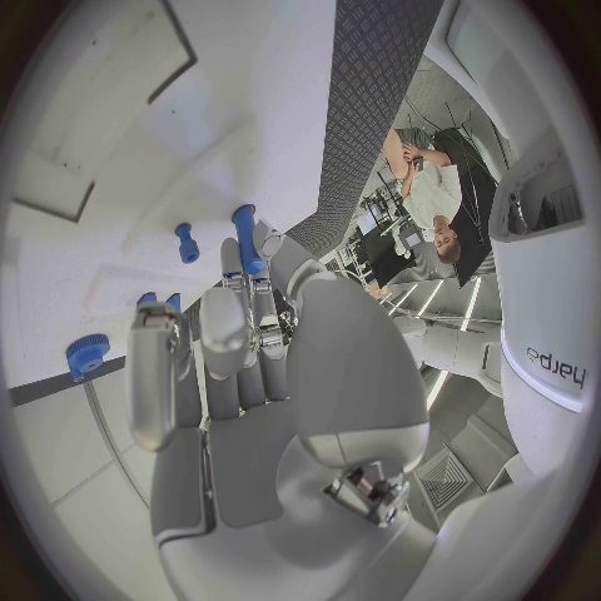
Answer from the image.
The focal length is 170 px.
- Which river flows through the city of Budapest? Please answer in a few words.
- The Danube
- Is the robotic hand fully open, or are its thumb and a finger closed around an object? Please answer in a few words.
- Closed around an object
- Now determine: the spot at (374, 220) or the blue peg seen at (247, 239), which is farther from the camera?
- The spot at (374, 220)
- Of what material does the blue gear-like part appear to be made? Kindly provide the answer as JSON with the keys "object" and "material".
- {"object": "blue gear-like part", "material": "plastic"}
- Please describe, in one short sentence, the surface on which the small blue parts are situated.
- The small blue parts are on a smooth white surface.
